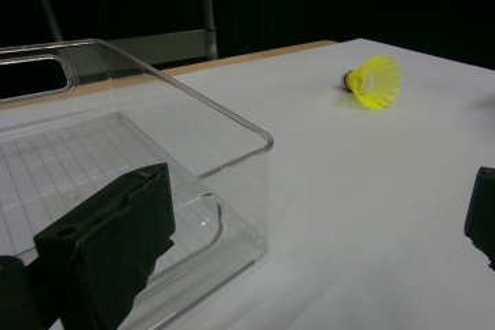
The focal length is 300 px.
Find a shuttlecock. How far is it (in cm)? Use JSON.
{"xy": [373, 80], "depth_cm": 38.1}
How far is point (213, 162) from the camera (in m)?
0.201
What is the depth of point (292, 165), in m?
0.261
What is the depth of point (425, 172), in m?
0.265
